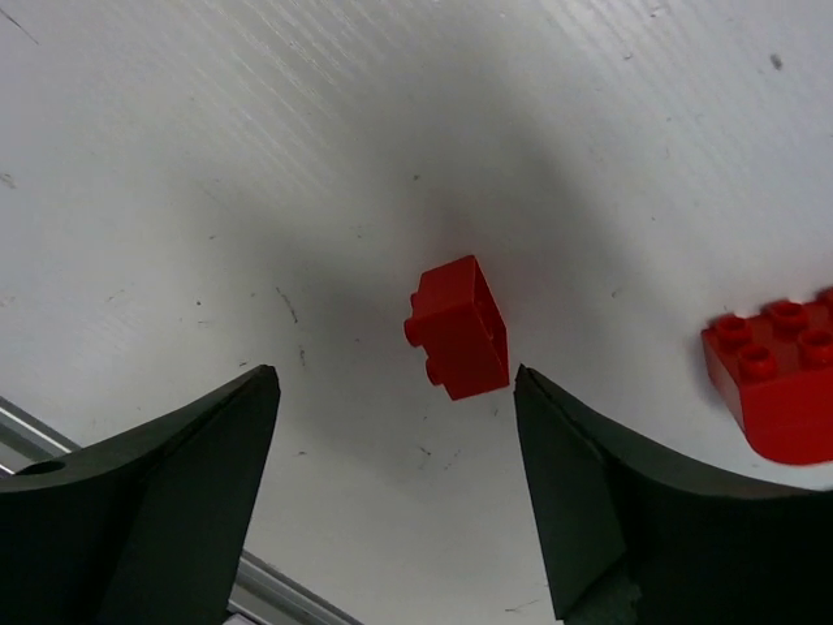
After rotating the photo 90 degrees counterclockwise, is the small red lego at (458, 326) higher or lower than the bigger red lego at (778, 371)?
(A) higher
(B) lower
B
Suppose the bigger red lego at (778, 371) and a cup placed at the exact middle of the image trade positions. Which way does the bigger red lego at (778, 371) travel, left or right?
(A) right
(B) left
B
